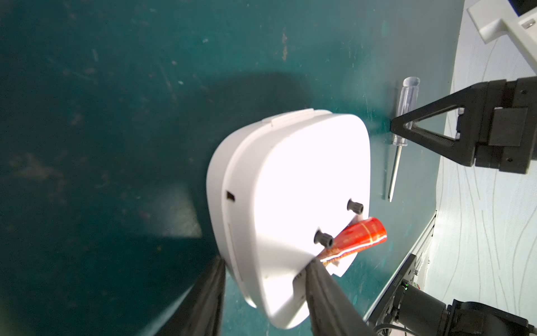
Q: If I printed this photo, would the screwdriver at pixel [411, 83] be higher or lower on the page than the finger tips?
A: Higher.
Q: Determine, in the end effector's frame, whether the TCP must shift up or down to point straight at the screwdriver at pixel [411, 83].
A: Up.
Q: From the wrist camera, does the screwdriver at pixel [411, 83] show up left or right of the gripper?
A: Right.
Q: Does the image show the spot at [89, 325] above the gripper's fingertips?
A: No.
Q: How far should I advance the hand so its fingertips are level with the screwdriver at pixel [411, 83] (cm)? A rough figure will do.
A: About 17 cm.
